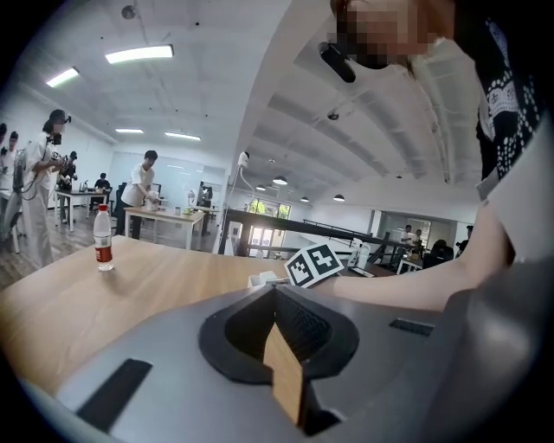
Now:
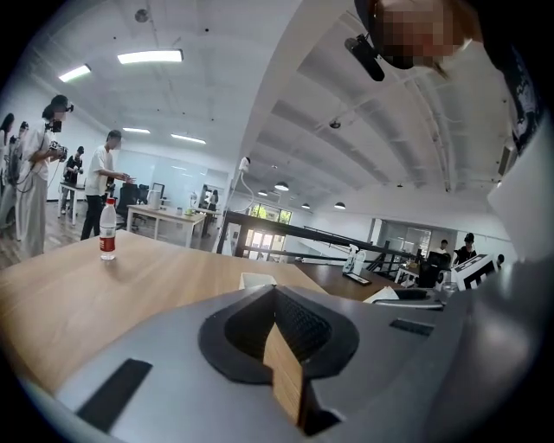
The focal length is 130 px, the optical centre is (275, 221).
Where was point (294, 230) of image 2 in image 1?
[294, 225]
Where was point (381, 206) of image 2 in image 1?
[380, 197]
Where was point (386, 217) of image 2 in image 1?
[385, 208]
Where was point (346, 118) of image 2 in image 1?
[344, 110]
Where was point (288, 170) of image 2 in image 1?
[286, 163]
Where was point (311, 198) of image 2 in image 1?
[309, 191]
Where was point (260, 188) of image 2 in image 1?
[257, 182]
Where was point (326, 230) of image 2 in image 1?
[326, 223]
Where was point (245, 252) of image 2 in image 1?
[247, 250]
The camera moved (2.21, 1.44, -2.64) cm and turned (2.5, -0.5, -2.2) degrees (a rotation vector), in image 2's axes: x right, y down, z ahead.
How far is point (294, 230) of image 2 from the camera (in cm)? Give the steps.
In image 1: (294, 225)
Lens distortion: small
Without the rotation = (294, 225) rotated by (-2.5, 0.5, 2.2) degrees = (295, 231)
Parallax in x = 295 - 294 = 1 px, too small to triangulate
Estimated depth ≈ 107.3 cm
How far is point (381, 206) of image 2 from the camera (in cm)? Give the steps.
In image 1: (380, 197)
Lens distortion: too large to triangulate
Estimated depth ≈ 440.9 cm
